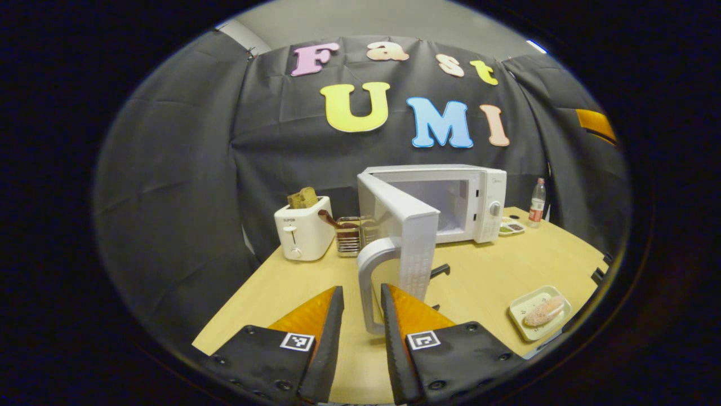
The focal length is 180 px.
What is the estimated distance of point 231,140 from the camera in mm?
714

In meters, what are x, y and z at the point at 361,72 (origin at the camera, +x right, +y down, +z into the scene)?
(0.005, -0.833, 0.724)

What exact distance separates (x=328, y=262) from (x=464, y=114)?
3.545 ft

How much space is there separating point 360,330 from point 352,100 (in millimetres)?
1001

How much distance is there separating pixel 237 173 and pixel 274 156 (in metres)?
0.241

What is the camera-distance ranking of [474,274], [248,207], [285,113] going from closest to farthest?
1. [474,274]
2. [285,113]
3. [248,207]

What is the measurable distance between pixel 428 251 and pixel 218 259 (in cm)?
85.4

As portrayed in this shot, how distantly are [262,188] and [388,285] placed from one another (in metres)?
0.879

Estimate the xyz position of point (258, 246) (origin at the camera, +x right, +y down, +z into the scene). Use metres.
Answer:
(-0.606, 0.267, 0.918)

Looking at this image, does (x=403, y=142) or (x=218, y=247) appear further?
(x=403, y=142)

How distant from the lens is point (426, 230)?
128mm

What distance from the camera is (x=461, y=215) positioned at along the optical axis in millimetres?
535

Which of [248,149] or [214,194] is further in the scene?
[248,149]

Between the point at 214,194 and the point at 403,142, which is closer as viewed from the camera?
the point at 214,194

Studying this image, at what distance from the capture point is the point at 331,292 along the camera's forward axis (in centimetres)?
12.4

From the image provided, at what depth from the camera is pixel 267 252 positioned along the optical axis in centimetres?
93.5

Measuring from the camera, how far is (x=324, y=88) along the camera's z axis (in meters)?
0.729

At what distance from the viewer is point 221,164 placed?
65.4cm

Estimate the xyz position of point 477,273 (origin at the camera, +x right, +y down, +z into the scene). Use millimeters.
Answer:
(309, 201, 372)

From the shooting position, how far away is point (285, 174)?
814 mm

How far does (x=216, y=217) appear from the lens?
2.009 ft

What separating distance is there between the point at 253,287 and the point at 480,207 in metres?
0.715

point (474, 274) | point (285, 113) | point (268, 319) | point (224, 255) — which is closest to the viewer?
point (268, 319)
